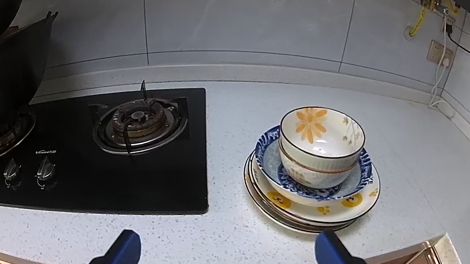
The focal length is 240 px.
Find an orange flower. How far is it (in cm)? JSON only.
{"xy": [311, 124], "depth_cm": 34.3}
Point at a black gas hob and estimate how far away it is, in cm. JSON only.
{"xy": [89, 170], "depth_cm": 37.1}
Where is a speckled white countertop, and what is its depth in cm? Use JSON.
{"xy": [411, 174], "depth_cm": 41.5}
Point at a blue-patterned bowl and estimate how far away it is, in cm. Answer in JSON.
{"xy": [272, 166], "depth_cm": 34.9}
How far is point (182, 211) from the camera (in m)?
0.327
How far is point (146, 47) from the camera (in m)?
0.582
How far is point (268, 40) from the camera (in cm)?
60.3
